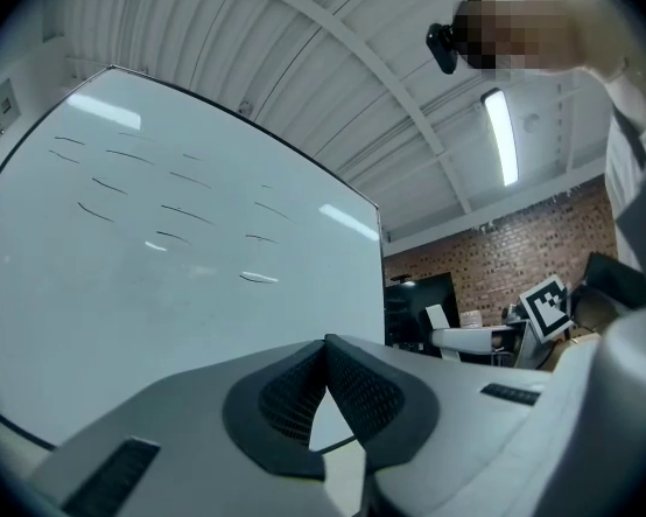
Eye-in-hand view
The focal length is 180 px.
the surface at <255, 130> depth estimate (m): 0.448
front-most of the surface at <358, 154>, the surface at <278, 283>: surface at <278, 283>
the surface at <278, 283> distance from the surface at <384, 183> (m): 2.107
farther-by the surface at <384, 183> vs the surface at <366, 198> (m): 1.267
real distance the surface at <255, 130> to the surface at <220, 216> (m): 0.329
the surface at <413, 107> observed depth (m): 1.072
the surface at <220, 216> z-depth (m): 0.330
